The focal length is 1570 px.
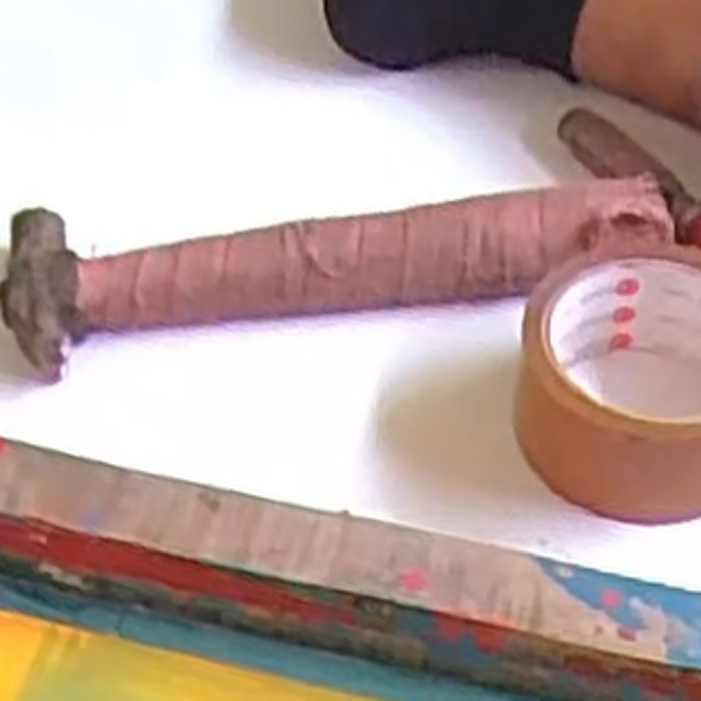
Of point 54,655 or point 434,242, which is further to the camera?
point 434,242

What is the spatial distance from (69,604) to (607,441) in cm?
18.9

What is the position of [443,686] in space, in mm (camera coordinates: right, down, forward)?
(30, 108, 506)

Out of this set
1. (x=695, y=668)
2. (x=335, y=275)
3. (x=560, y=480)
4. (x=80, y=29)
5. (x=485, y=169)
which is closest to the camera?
(x=695, y=668)

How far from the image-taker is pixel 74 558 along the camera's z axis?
51.4cm

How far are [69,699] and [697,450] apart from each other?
8.76 inches

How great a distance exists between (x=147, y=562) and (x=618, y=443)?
0.533 feet

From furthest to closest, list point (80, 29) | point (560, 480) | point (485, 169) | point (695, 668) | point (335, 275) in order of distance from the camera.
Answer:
point (80, 29) > point (485, 169) > point (335, 275) > point (560, 480) > point (695, 668)

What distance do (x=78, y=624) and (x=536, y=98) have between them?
307 millimetres

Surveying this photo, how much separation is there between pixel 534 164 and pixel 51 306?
0.758 feet

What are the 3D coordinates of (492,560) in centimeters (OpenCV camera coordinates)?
(4.5, 6.7, 50.0)

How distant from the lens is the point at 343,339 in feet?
1.994

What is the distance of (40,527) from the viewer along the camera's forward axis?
1.671ft

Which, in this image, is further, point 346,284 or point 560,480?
point 346,284

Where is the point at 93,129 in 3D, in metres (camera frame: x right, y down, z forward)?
(-0.225, -0.194, 1.377)

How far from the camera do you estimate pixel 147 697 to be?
1.632ft

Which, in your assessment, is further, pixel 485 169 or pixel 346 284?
pixel 485 169

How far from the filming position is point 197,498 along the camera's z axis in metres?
0.513

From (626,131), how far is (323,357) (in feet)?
0.546

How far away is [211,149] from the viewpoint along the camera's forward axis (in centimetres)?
126.8

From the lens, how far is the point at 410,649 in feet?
1.652

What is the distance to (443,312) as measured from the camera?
607 mm

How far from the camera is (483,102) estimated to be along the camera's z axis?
2.244ft
